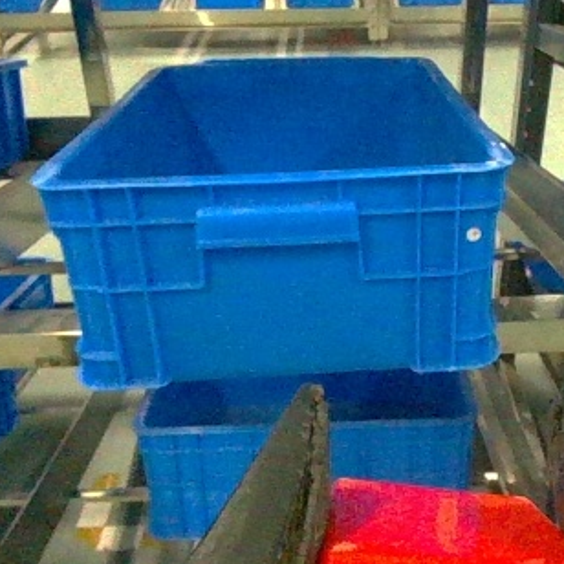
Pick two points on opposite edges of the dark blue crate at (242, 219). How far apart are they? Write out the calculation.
Actual size: about 29.9 cm
Edge pixels: (54, 230), (499, 206)
Size in the image = sqrt((499 - 54)^2 + (230 - 206)^2) = 446 px
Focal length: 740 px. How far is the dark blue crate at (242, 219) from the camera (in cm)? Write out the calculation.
Depth = focal length * actual size / size in the image = 740 * 29.9 / 446 = 49.6 cm
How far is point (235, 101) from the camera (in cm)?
85.4
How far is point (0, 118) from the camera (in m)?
1.180
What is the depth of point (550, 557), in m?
0.077
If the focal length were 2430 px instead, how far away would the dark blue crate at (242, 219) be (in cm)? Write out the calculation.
Depth = focal length * actual size / size in the image = 2430 * 29.9 / 446 = 162.9 cm
